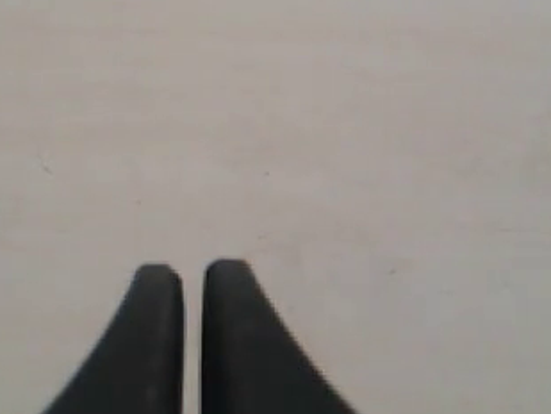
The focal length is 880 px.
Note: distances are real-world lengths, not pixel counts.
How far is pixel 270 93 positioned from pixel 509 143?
0.360 ft

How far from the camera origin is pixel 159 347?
0.308 feet

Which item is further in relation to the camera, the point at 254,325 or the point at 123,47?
the point at 123,47

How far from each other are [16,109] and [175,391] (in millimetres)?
347

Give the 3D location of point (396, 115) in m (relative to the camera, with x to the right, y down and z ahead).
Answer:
(0.056, -0.042, 0.410)

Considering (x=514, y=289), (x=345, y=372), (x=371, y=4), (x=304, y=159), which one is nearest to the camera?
(x=345, y=372)

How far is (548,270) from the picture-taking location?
1.137 ft

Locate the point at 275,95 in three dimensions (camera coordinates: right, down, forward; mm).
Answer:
(0, -53, 419)

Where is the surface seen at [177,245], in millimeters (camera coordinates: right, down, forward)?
(-39, 15, 349)

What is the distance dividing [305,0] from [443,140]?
0.428ft

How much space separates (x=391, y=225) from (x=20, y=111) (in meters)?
0.180

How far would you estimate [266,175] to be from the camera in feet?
1.242

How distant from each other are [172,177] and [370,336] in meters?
0.110

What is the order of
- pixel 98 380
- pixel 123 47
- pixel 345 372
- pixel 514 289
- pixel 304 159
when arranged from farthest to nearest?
pixel 123 47 → pixel 304 159 → pixel 514 289 → pixel 345 372 → pixel 98 380

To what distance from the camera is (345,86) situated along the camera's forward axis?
42.4 cm

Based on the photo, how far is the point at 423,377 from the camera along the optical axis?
31.1cm

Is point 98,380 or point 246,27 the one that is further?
point 246,27

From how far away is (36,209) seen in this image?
0.360 metres

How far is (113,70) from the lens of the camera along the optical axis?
43.1 centimetres

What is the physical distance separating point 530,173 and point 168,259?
157 mm

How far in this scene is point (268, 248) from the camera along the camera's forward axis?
34.9 cm

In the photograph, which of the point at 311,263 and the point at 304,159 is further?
the point at 304,159

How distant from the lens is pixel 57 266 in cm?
33.9
